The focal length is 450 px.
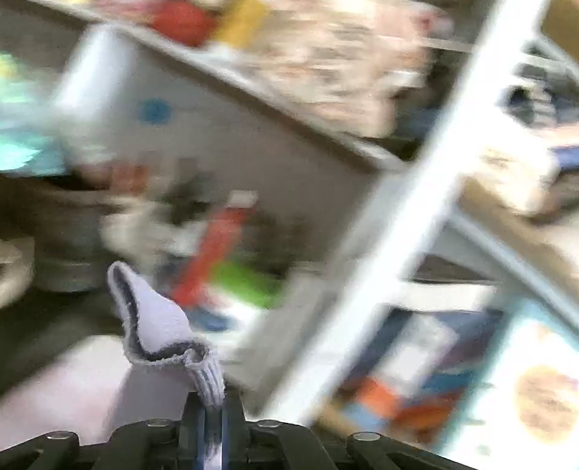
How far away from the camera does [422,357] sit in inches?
18.25

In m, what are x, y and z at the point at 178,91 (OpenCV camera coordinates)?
(-0.179, -0.246, 0.722)

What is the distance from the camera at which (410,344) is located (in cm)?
46.8

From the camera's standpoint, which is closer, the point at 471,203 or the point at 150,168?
the point at 471,203

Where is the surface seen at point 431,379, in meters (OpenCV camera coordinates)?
(0.183, 0.174, 0.529)

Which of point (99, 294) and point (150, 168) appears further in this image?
point (150, 168)

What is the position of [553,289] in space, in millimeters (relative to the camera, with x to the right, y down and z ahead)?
(374, 62, 555)

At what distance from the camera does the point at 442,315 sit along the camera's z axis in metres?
0.53

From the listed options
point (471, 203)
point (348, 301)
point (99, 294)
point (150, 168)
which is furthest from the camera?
point (150, 168)

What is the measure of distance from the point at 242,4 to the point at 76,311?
1.233 feet

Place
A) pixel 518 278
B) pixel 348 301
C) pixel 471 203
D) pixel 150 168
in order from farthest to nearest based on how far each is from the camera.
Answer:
pixel 150 168 > pixel 518 278 > pixel 471 203 > pixel 348 301

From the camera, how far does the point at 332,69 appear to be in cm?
41.5

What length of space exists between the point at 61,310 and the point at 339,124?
1.054 feet

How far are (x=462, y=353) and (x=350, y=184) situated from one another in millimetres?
321

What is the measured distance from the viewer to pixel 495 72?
0.41m

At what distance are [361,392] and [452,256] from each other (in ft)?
0.93

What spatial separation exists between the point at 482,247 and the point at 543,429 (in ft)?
0.84

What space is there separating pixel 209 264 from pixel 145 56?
1.195 ft

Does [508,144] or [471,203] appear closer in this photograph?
[508,144]

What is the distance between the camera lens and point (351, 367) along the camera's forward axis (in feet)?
1.68

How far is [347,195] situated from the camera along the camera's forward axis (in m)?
0.72

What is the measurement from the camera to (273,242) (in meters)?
0.68

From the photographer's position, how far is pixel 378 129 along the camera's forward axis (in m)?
0.46
